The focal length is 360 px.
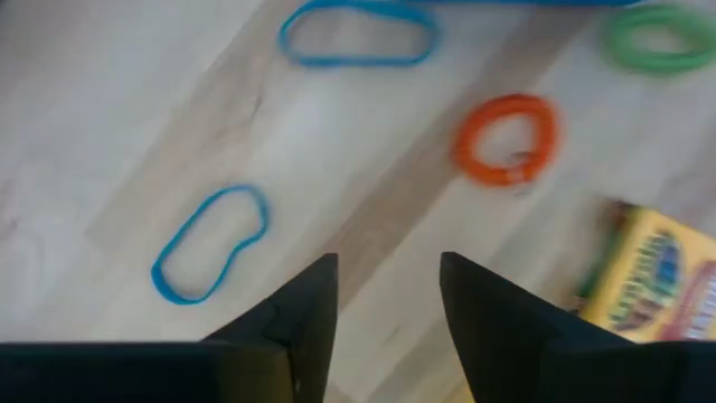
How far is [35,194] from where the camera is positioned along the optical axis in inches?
7.07

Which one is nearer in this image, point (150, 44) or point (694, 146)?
point (150, 44)

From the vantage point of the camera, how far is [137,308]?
18.9cm

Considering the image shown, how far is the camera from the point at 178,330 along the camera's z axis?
19.2cm

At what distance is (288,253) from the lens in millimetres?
190

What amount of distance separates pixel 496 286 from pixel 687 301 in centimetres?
18.8

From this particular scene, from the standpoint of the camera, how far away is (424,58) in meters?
0.182

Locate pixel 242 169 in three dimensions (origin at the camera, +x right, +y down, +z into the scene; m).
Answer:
(-0.060, -0.018, 0.184)

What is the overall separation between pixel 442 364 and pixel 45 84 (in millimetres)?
249

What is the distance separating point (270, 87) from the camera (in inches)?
7.06

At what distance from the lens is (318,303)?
0.241 ft

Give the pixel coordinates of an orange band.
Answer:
[506, 137]

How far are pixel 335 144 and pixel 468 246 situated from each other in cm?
8.9

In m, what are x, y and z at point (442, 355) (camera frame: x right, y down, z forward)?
(0.046, 0.084, 0.201)

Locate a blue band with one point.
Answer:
(209,243)

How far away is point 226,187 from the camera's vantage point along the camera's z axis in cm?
18.4

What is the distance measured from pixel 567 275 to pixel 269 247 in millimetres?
163

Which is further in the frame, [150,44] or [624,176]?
[624,176]
